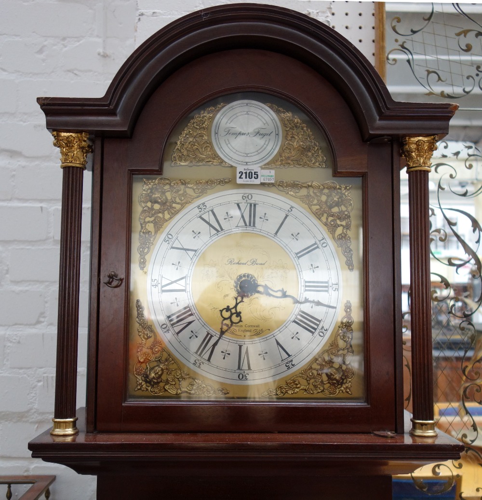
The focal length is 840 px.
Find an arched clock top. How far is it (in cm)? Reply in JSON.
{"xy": [247, 36], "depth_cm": 99.1}
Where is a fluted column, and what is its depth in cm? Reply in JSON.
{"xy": [68, 278], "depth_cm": 96.7}
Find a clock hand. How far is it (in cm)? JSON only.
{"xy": [254, 287], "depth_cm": 99.4}
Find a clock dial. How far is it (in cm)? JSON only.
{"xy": [245, 262], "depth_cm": 99.6}
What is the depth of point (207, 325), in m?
0.990
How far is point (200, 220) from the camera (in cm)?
100.4
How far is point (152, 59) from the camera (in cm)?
97.9
